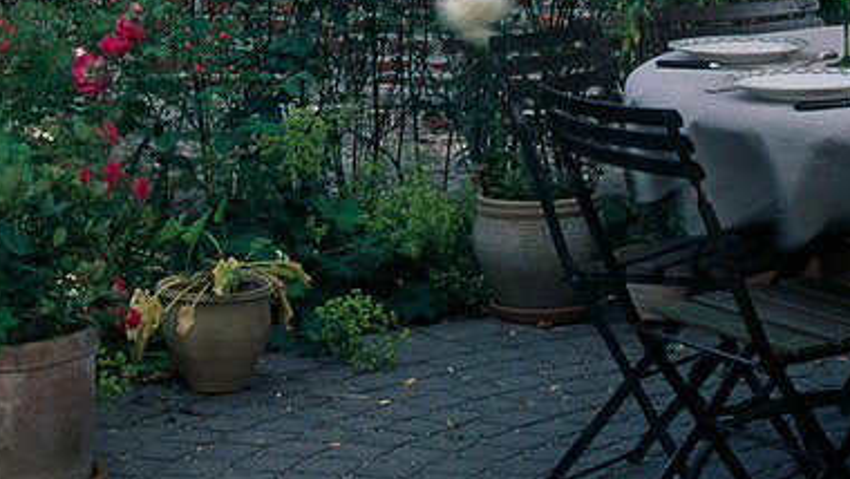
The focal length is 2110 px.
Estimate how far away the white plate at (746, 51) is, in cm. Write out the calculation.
Opposite edges: (671, 51), (806, 51)
Physical span ≈ 28.4 cm
Apparent span = 806 - 671 = 135 px
Distance = focal length · physical span / apparent span = 2110 · 28.4 / 135 = 443.9 cm
